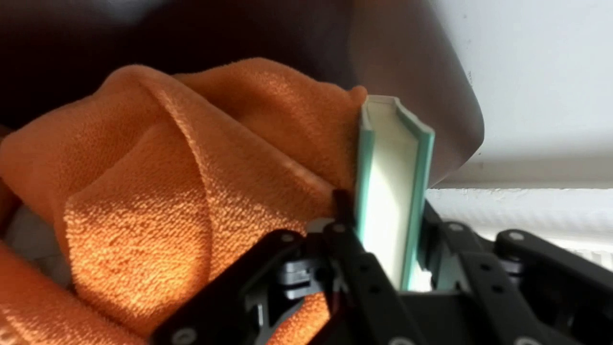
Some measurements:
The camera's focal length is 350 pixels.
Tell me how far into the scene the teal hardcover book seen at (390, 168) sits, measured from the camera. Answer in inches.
around 5.4 in
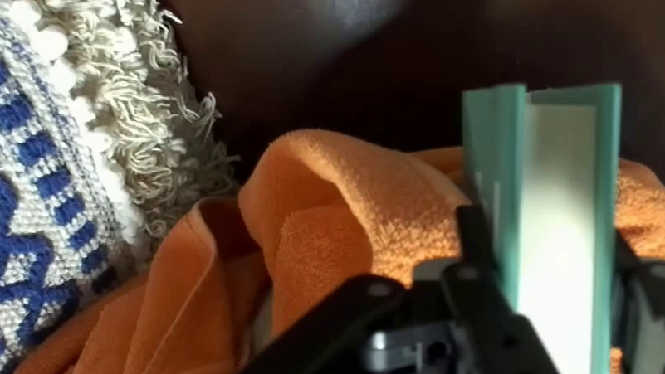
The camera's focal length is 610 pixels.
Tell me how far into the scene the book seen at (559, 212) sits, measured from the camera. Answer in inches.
around 5.4 in
